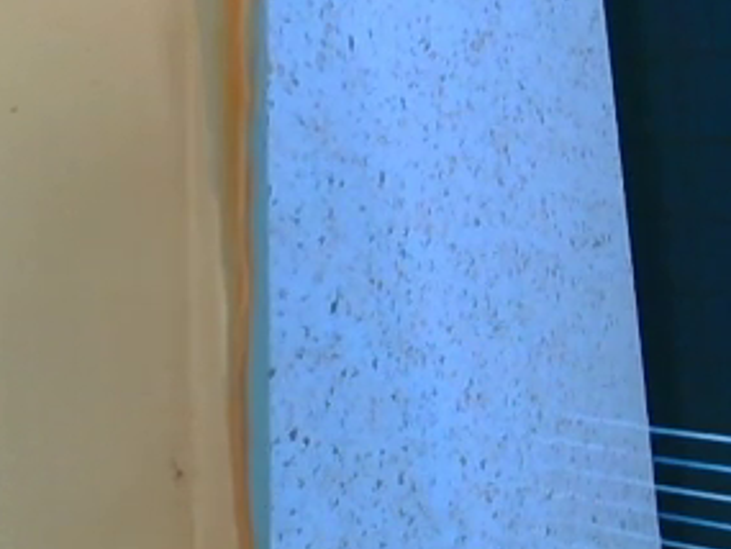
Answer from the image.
Q1. Which of these is closer to the viewer: the surface at (506, 67) or the surface at (309, 216)?
A1. Looking at the surface at (506, 67) and the surface at (309, 216), what sits nearer the lens is the surface at (309, 216).

Q2. The surface at (383, 257) and the surface at (632, 103): which of them is farther from the lens?
A2. Seen from the camera, of the surface at (383, 257) and the surface at (632, 103) the further one is the surface at (632, 103).

Q3. Compute the depth of the surface at (691, 391) in camera coordinates. (Unit: cm)
A3. From the viewpoint of this photo, the surface at (691, 391) is 51.8 centimeters away.

Q4. How far is the surface at (591, 191) from where the picture was taken in cm?
A4. The camera sees the surface at (591, 191) at a depth of 42.7 centimeters.

